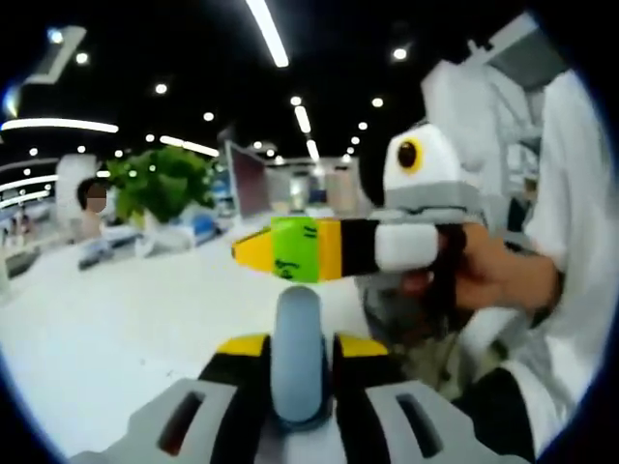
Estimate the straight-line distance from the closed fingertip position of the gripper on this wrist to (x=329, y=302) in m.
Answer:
0.08

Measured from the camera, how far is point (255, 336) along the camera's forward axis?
0.321 ft

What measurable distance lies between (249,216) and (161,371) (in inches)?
20.85

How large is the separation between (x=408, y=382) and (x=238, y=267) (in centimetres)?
28.5

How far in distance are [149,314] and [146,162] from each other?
0.42m

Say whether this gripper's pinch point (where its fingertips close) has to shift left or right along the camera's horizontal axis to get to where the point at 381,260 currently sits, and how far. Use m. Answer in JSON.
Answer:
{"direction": "right", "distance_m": 0.035}

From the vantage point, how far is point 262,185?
79.3cm

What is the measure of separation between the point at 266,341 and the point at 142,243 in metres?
0.43

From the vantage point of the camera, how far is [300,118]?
13.371ft

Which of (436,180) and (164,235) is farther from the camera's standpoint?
(164,235)

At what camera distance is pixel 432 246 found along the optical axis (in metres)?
0.09

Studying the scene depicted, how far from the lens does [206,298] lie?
0.667ft

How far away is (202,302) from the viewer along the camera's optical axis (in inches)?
7.64

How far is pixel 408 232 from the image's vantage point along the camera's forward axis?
8.5 cm

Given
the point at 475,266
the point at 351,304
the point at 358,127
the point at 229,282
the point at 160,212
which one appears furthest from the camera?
the point at 358,127

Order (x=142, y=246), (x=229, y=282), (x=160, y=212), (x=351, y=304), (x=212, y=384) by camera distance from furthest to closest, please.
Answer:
(x=160, y=212) > (x=142, y=246) > (x=229, y=282) > (x=351, y=304) > (x=212, y=384)

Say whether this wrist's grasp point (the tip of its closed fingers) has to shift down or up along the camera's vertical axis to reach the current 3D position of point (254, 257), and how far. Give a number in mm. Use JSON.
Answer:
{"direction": "up", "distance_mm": 44}

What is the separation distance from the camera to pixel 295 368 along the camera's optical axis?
66 mm

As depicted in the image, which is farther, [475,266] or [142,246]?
[142,246]

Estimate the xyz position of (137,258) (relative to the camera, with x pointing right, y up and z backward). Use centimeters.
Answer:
(-37.3, -4.1, -33.7)

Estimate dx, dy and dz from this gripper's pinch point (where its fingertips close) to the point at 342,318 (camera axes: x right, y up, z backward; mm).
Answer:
(33, -18, -45)

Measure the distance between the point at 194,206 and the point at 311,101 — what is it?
3964 millimetres

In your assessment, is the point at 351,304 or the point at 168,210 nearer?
the point at 351,304

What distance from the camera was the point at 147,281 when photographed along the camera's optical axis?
231 millimetres

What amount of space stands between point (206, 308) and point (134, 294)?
0.12 meters

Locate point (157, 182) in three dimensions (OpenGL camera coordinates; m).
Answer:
(-0.336, 0.129, -0.356)

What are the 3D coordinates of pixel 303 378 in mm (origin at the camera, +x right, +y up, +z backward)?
(-2, -51, -64)
